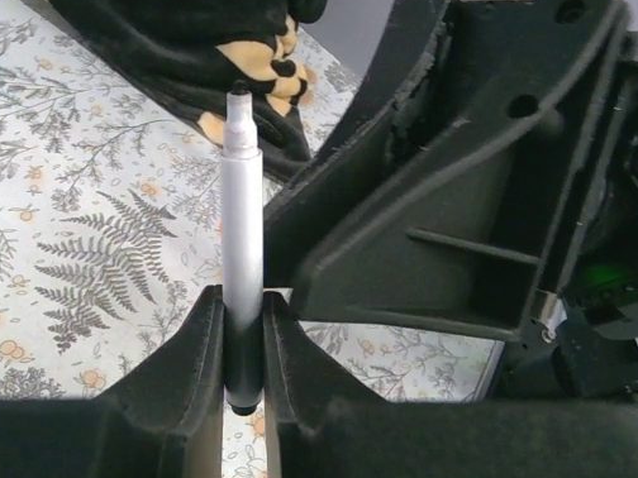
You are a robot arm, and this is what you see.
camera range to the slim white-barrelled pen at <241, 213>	11.2 cm
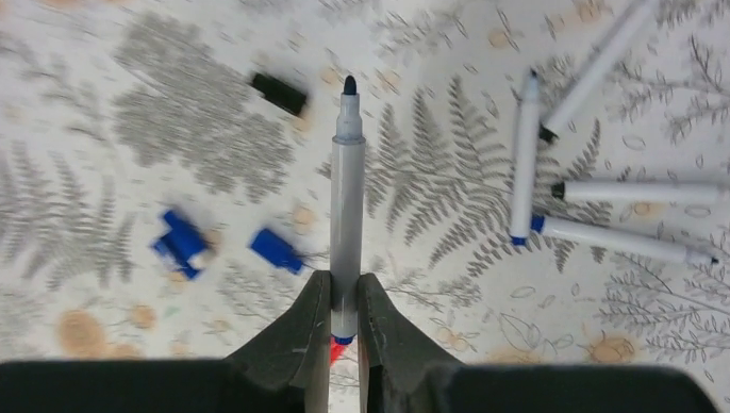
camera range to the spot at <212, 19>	26.1 cm
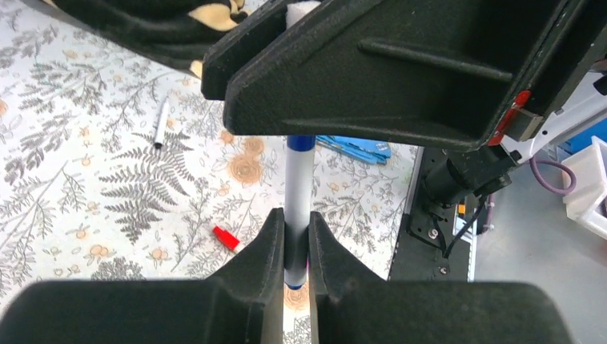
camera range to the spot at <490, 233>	55.4 cm
